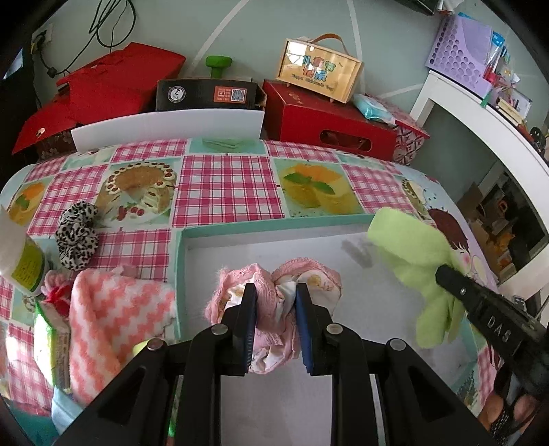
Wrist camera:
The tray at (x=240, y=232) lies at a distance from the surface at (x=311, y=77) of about 47.6 cm.
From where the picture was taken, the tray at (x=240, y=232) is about 18.6 cm away.
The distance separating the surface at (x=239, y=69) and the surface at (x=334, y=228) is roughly 56.2 cm.
